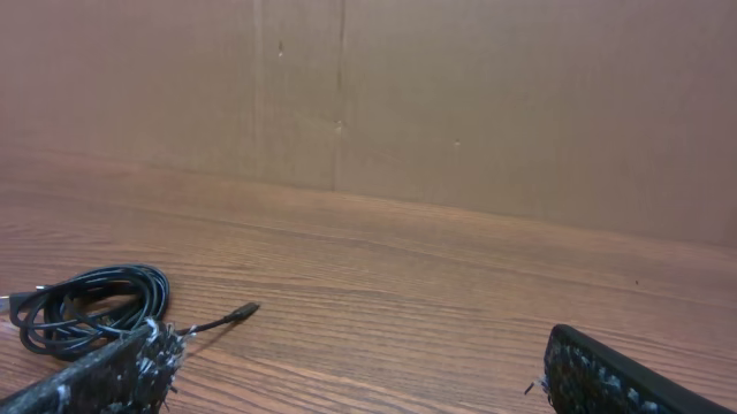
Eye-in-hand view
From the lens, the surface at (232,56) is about 611 millimeters away.
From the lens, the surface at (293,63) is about 596 millimeters away.
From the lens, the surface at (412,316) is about 378 millimeters away.
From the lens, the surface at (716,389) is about 320 millimeters away.
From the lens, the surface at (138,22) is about 619 millimeters away.
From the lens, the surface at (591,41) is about 506 millimeters away.
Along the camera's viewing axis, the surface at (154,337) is 84 millimeters out.
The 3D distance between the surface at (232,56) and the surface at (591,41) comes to 539 millimeters.
